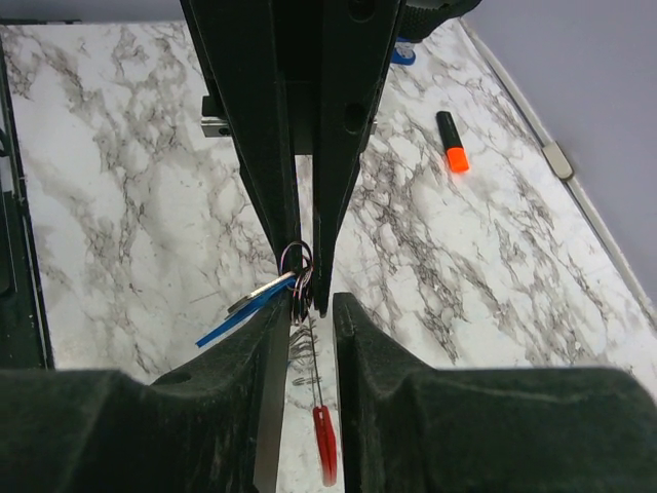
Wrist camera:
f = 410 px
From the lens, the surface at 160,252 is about 41.7 cm away.
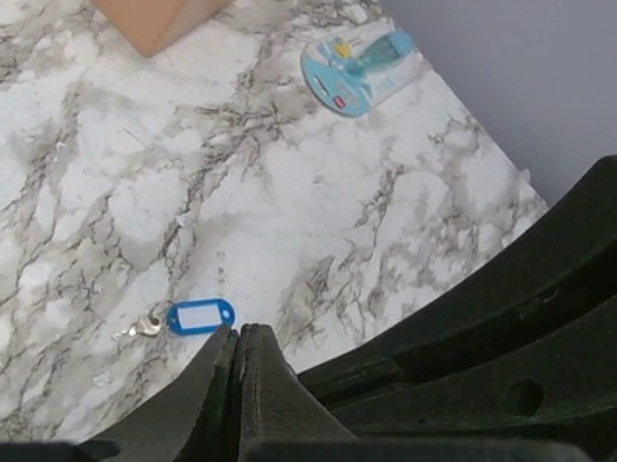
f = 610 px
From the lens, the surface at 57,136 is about 38.3 cm away.
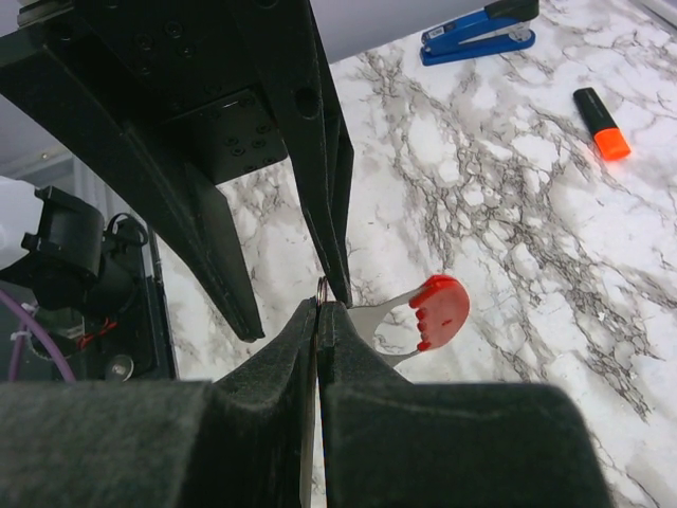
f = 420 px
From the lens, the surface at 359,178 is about 49.3 cm away.
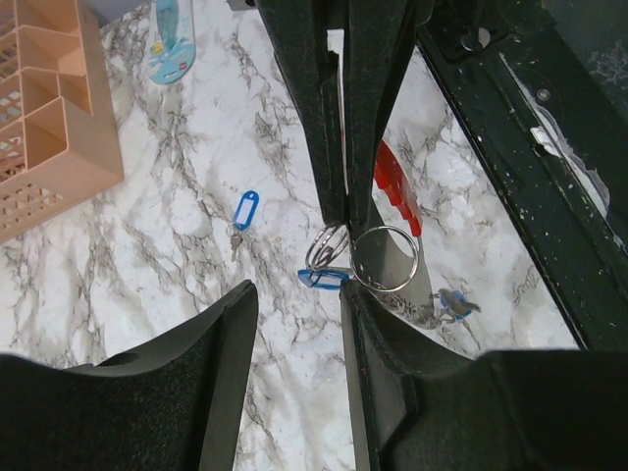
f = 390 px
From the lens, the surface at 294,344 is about 39.5 cm away.
